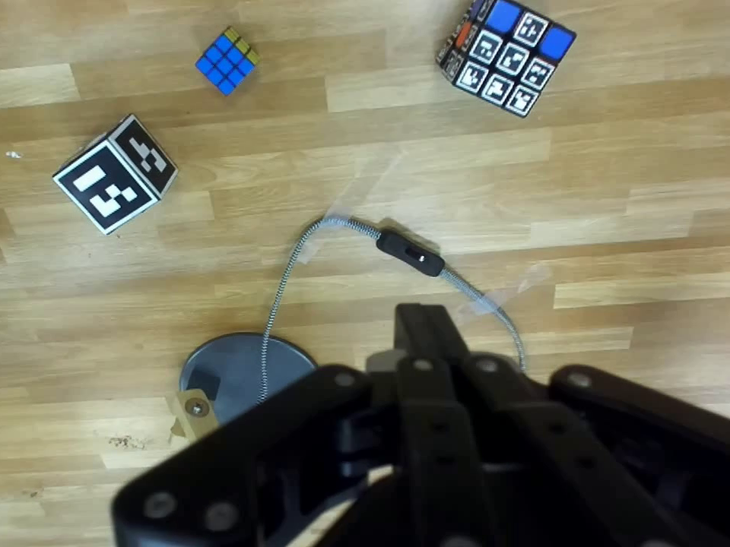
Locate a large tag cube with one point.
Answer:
(115, 174)

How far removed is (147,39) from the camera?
379 mm

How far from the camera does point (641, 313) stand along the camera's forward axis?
531 mm

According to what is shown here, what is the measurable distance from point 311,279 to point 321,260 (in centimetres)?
2.1

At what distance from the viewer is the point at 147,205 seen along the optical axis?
0.39m

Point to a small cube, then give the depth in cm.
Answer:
(226, 61), 36.1 cm

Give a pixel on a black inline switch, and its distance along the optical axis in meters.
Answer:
(410, 252), 0.468 meters

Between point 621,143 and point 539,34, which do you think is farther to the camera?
point 621,143

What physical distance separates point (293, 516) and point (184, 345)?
1.469 feet

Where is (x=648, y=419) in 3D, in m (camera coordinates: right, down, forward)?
(0.054, 0.028, 0.111)

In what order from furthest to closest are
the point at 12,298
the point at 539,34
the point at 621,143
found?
1. the point at 12,298
2. the point at 621,143
3. the point at 539,34

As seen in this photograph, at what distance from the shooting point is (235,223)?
459 mm

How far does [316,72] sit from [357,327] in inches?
9.10

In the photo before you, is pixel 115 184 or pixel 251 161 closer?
pixel 115 184

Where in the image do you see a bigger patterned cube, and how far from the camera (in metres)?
[507, 56], 0.348 metres

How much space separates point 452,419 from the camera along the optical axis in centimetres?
10.1

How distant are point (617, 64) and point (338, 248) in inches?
9.64

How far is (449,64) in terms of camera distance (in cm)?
36.8

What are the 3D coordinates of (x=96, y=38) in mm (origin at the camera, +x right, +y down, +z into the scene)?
(-186, -164, 377)

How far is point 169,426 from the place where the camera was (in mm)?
580

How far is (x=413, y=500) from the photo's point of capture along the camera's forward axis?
79 mm
